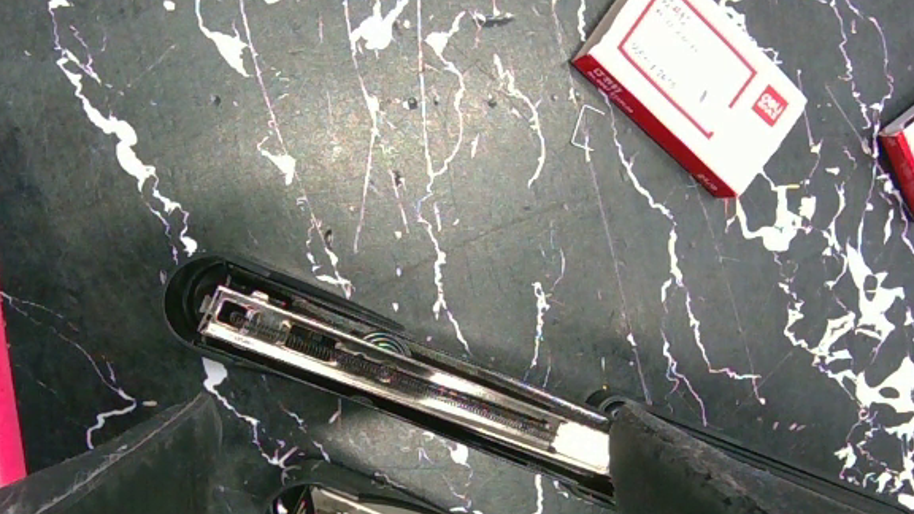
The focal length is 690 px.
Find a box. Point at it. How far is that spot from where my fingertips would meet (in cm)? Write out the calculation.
Where the fingertips would meet: pixel (408, 413), depth ≈ 14.9 cm
Box: pixel (676, 64), depth ≈ 20.7 cm
Forward = object depth − fingertip depth = 20.7 − 14.9 = 5.8 cm
Right of the fingertips ≈ 8.0 cm
Down from the fingertips ≈ -9.9 cm
Total distance = √(forward² + right² + down²) = √(5.8² + 8.0² + (-9.9)²) = 14.0 cm
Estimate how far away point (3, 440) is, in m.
0.14
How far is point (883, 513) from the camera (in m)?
0.26
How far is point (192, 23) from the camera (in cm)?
18.5
